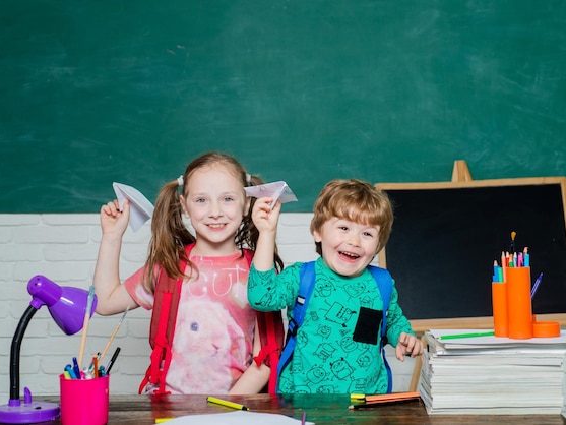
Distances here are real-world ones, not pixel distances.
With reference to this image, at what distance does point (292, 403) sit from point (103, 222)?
32.2 inches

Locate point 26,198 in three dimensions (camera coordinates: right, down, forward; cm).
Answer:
(-107, -6, 333)

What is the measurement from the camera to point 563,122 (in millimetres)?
3356

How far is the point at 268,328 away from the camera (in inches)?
83.5

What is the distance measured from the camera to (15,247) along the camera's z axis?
11.0ft

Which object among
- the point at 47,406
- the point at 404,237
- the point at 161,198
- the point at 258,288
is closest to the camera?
the point at 47,406

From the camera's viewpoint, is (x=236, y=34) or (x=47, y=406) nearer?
(x=47, y=406)

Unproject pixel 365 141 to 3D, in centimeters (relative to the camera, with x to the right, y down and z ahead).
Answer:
(34, -30, 333)

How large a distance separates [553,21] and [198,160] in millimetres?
1896

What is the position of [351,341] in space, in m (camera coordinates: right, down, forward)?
(0.16, 0.31, 1.91)

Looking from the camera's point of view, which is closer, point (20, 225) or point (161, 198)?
point (161, 198)

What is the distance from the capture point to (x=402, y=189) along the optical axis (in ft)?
10.3

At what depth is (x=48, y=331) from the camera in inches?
133

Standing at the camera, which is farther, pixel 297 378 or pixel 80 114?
pixel 80 114

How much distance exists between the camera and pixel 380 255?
3.05 metres

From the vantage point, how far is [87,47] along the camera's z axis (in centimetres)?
333

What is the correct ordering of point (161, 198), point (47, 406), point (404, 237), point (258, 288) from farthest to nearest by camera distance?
1. point (404, 237)
2. point (161, 198)
3. point (258, 288)
4. point (47, 406)

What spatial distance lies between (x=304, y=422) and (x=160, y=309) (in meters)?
0.86

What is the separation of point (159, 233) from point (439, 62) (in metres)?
1.64

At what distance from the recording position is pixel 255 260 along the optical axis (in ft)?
5.92

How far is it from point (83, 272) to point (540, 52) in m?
2.13

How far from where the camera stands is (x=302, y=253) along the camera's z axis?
3.32 meters

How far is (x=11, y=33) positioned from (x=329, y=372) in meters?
2.22
